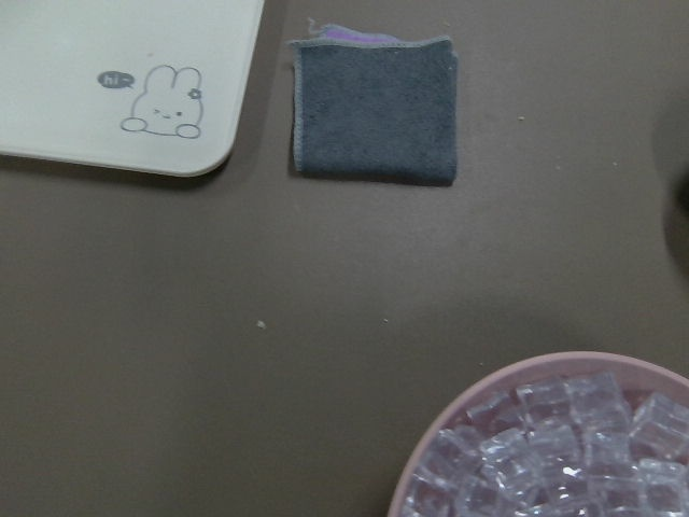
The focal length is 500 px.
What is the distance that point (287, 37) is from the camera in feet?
1.35

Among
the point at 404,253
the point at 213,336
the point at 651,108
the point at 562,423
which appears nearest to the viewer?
the point at 562,423

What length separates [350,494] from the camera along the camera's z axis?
0.31m

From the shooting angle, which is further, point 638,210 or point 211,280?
point 638,210

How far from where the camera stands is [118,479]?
304 millimetres

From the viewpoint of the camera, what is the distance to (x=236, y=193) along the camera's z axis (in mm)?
367

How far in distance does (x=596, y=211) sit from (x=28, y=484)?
1.398 ft

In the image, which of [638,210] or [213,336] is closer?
[213,336]

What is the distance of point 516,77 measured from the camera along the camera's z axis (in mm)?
410

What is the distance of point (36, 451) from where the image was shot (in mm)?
307

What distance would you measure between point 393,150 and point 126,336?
22.8 centimetres

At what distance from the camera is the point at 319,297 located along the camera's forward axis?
1.133ft

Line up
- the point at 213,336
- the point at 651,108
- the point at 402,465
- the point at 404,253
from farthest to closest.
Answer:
the point at 651,108, the point at 404,253, the point at 213,336, the point at 402,465

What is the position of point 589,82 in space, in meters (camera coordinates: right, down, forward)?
(0.202, -0.145, 0.412)

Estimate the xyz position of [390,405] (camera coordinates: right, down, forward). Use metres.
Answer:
(0.029, 0.097, 0.324)

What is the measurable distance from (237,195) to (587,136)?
0.28m

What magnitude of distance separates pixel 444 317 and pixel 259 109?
212mm

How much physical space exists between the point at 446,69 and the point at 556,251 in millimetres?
166

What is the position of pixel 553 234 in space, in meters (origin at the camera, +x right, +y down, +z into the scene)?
(0.154, -0.017, 0.368)

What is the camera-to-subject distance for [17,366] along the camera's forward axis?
32.2cm

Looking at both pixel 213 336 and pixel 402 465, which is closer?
pixel 402 465

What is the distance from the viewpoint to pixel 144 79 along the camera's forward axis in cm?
39.2

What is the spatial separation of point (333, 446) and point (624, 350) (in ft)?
0.69
